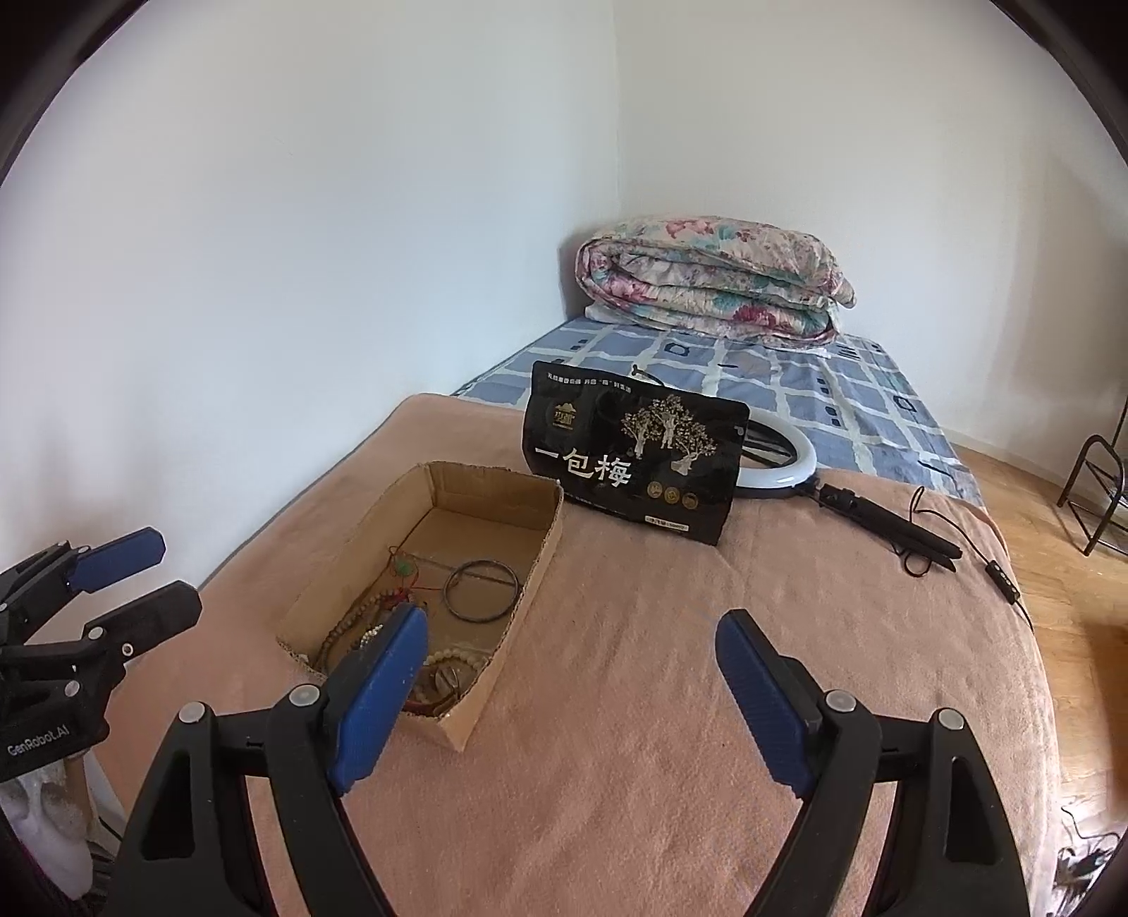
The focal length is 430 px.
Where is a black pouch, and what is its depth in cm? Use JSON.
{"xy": [634, 458], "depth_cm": 43.9}
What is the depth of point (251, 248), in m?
0.345
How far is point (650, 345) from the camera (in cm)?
97.6
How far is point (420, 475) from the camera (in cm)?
45.0
